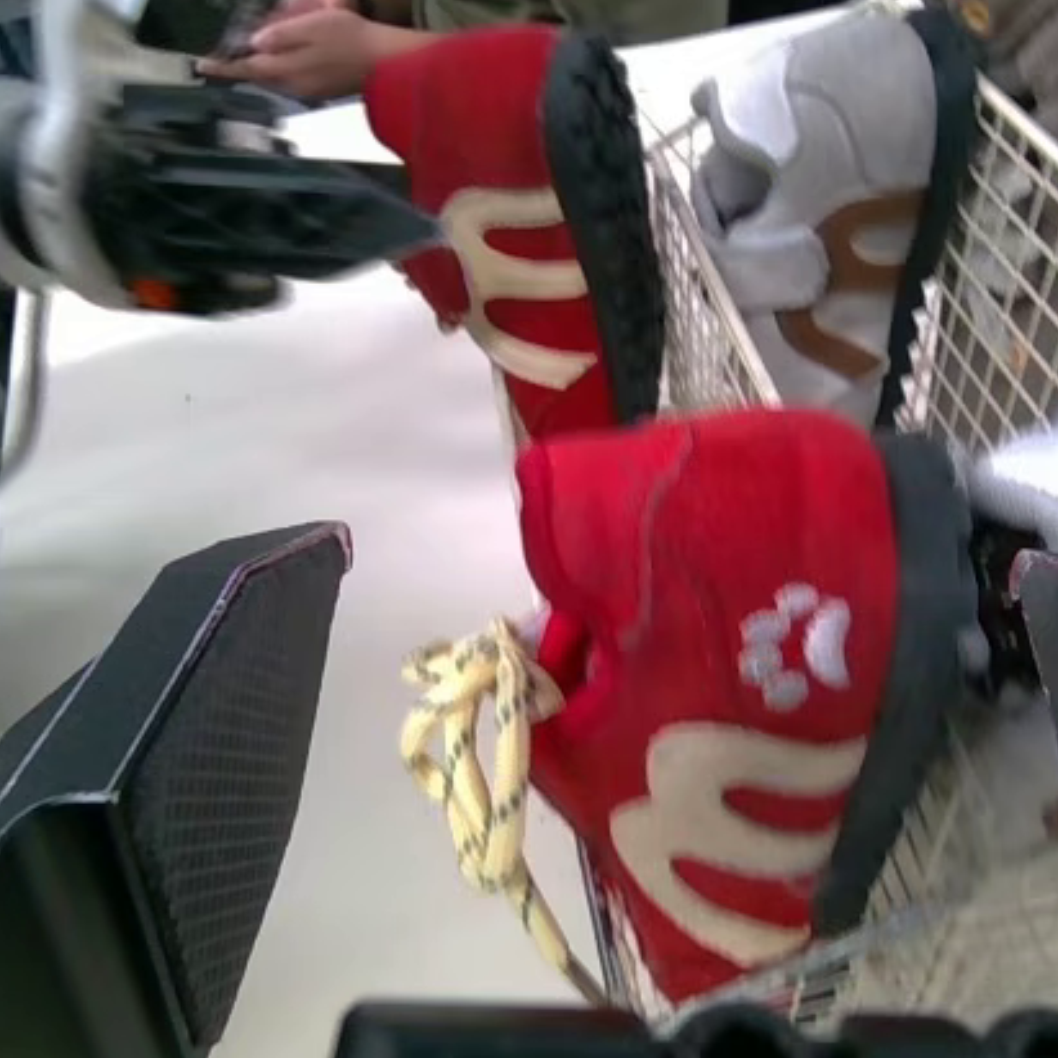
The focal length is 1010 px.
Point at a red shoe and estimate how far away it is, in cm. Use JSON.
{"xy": [510, 135], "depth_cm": 26.8}
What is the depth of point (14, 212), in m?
0.279
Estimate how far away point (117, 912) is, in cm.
6.2
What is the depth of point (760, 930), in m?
0.193
